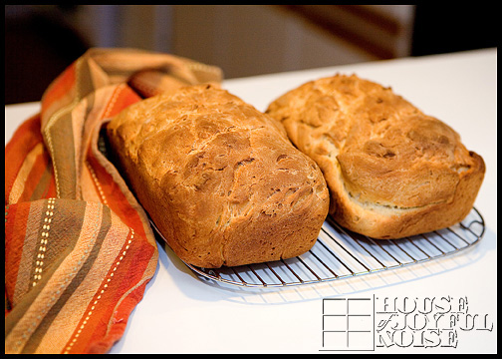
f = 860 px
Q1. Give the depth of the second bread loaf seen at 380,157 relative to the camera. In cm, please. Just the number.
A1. 74.8

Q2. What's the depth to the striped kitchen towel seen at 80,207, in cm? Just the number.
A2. 71.5

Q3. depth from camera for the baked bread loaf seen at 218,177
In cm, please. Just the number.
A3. 70.6

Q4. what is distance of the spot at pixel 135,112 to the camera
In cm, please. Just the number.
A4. 79.6

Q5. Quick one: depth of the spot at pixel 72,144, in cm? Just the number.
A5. 79.8

